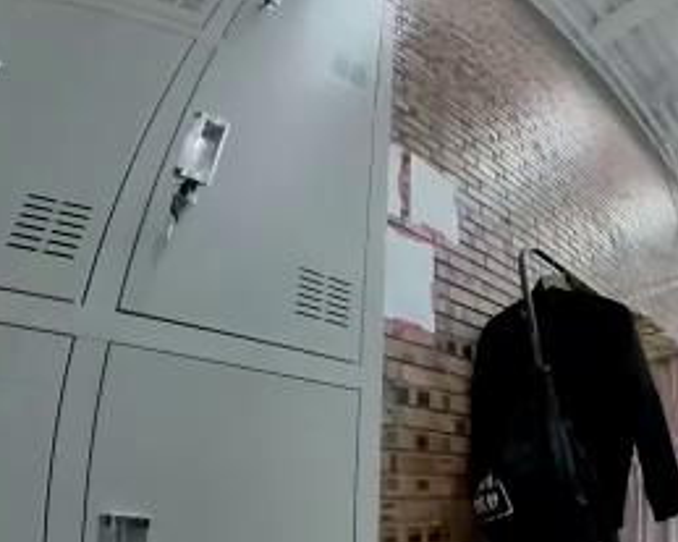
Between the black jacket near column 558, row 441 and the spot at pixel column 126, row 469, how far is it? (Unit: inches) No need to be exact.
31 inches
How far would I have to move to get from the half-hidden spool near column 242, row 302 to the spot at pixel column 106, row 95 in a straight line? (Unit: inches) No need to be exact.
I can't tell, because I don't see any half-hidden spool.
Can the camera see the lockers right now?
Yes
